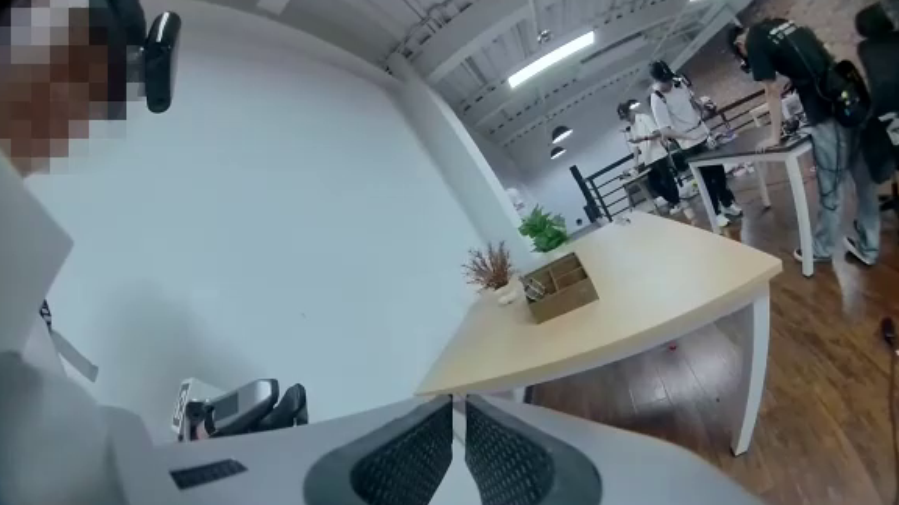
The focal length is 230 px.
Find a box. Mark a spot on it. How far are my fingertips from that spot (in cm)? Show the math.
Where the fingertips would meet: pixel (448, 391), depth ≈ 10.7 cm
Box: pixel (561, 289), depth ≈ 70.8 cm
Forward = object depth - fingertip depth = 70.8 - 10.7 = 60.1 cm
Right of the fingertips ≈ 31.5 cm
Down from the fingertips ≈ -2.7 cm
Total distance = √(forward² + right² + down²) = √(60.1² + 31.5² + (-2.7)²) = 67.9 cm
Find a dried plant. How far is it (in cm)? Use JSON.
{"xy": [490, 265], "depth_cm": 99.0}
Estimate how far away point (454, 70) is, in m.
2.39
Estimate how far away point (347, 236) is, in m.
0.81
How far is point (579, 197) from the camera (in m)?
4.76
